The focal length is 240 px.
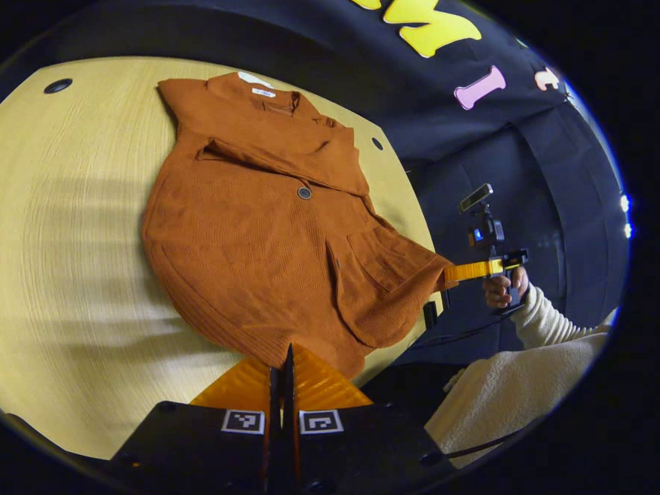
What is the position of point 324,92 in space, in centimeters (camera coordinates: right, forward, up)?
(1.0, 46.6, 42.8)

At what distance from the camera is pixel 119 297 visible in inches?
4.67

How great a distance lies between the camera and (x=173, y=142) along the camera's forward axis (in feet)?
0.596

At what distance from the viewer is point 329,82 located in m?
0.427

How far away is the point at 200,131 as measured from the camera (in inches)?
7.89

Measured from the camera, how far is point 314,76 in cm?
39.8

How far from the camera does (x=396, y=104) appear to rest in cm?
55.3

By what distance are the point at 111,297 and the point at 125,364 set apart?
2.34 inches

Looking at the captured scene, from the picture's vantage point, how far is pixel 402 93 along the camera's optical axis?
0.505 metres

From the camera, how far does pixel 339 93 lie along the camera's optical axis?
0.477 meters

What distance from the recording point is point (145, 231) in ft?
0.449

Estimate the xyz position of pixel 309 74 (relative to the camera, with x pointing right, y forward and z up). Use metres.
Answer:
(-0.018, 0.389, 0.429)

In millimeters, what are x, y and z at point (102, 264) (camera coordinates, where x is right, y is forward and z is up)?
(-165, 114, -14)
